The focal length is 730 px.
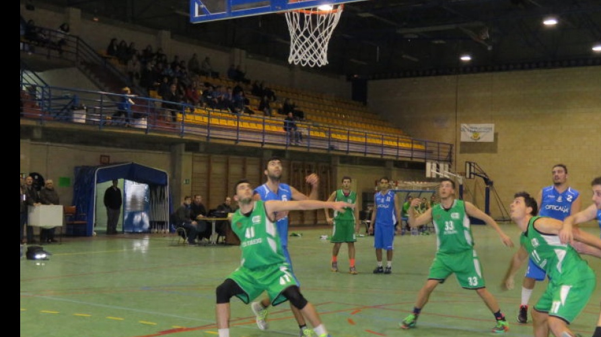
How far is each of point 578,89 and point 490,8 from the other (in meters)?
6.10

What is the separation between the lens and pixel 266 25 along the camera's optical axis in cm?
3661

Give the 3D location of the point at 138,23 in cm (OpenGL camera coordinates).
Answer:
(-700, 629, -3210)

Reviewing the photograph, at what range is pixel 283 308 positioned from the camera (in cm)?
1023

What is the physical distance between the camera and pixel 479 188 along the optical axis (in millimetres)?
37536

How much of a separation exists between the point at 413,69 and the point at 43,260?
28.0 meters

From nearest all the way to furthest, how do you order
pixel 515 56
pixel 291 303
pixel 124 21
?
pixel 291 303 < pixel 124 21 < pixel 515 56

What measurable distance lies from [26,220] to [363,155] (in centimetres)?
1708

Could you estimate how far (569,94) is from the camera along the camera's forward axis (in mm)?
35655

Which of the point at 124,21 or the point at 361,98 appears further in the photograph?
the point at 361,98

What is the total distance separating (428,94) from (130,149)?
1912cm

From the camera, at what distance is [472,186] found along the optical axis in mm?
37685

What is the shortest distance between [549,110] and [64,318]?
103ft

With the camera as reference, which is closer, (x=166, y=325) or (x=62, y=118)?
(x=166, y=325)

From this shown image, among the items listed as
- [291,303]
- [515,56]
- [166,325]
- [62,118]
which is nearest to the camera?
[291,303]

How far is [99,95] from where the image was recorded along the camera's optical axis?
26.2m

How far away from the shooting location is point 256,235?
23.4 ft

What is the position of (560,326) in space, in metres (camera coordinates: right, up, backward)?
(2.09, -1.28, -5.72)

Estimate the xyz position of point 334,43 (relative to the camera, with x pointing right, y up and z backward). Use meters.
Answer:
(1.83, 6.79, -39.47)

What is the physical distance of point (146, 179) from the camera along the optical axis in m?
25.8

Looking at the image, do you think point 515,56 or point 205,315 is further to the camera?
point 515,56

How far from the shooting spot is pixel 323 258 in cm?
1776

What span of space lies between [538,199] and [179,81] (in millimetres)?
16908
